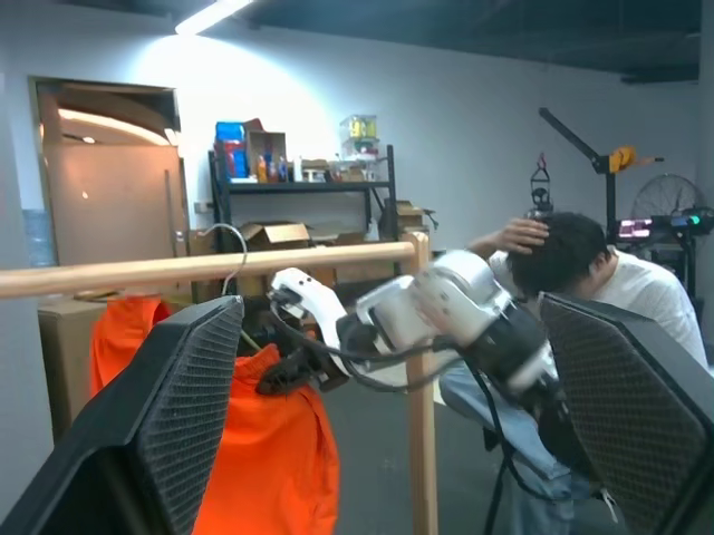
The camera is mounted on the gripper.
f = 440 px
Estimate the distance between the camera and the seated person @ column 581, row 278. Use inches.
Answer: 35.2 in
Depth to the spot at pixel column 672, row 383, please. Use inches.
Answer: 2.5 in
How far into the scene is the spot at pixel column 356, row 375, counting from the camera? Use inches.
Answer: 15.6 in
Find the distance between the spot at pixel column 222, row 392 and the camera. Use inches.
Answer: 3.5 in
